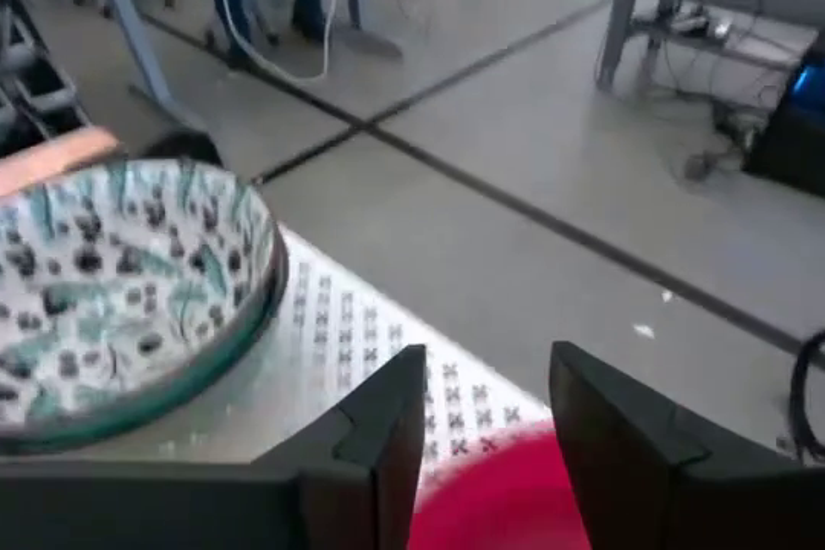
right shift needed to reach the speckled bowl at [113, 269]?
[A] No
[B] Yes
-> A
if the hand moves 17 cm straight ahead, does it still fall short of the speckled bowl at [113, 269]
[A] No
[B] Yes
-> A
